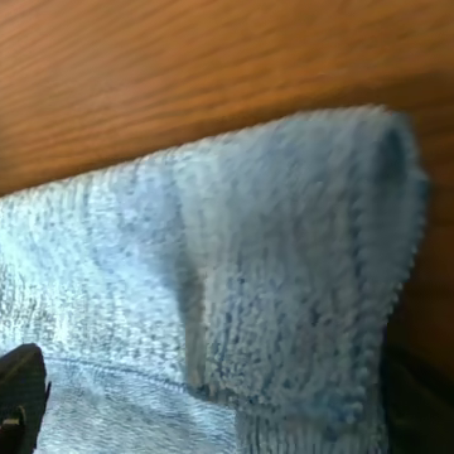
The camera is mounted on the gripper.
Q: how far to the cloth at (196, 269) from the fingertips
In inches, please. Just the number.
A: 1.1
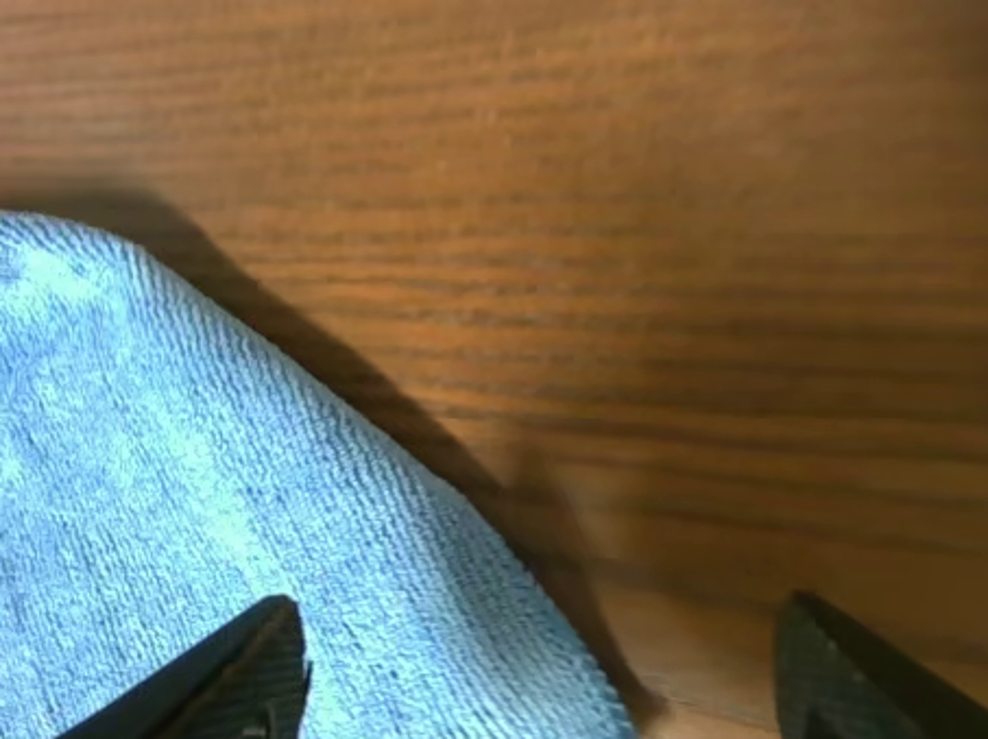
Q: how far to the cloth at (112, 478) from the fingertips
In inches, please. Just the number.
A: 4.6
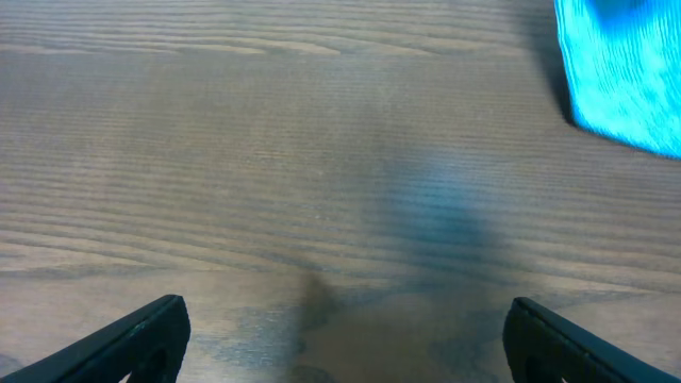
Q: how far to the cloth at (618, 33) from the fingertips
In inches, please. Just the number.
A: 8.9
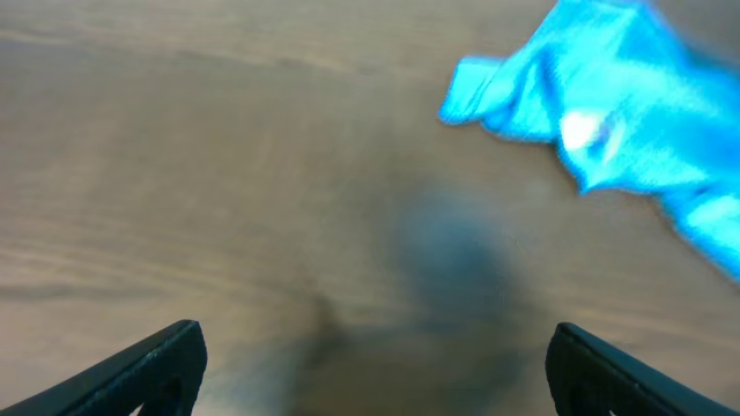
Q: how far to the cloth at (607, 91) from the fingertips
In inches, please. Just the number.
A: 8.4
